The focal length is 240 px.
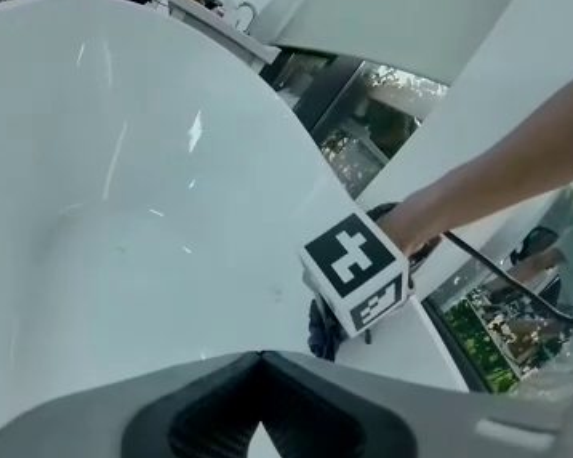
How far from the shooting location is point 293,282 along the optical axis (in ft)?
1.506

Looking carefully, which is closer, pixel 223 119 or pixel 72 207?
pixel 72 207

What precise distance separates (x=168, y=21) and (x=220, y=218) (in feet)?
2.077

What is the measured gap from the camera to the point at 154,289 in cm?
52.1

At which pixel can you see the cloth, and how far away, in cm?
(324, 332), 32.6 cm

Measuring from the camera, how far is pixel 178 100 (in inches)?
24.68

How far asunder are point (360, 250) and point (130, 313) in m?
0.501

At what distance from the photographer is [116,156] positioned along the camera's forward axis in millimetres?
560

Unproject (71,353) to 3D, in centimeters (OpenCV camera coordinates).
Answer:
(-38.0, 22.2, 30.4)

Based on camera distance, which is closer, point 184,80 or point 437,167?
point 437,167

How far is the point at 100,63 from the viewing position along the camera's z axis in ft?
1.426

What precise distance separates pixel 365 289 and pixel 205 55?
82.0 cm

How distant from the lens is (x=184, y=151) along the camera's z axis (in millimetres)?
665

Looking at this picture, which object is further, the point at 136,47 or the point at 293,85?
the point at 293,85

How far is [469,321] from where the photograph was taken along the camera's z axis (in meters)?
0.957

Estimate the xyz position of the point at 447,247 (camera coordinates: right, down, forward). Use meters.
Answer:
(0.271, 0.029, 0.374)

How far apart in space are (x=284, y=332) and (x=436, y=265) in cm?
30.2

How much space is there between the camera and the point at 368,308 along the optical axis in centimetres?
18.0
